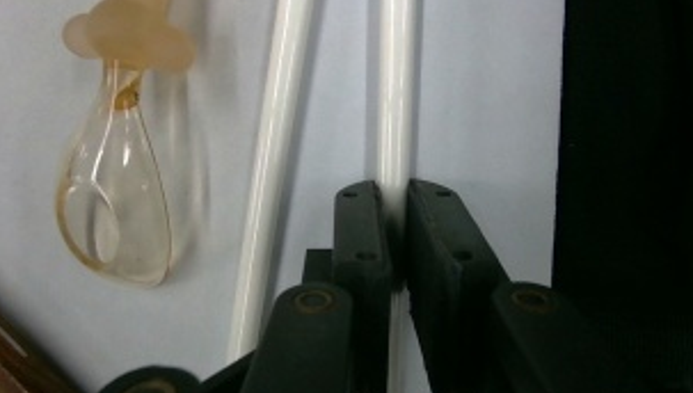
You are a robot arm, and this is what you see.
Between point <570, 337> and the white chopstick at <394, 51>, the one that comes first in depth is point <570, 337>.
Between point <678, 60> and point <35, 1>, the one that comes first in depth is point <35, 1>.
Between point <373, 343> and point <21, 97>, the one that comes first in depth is point <373, 343>.
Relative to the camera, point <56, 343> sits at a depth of 12.0 cm.
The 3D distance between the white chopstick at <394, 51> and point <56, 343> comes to 10.5 cm.
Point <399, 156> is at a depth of 10.6 cm.
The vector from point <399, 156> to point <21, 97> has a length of 8.7 cm.
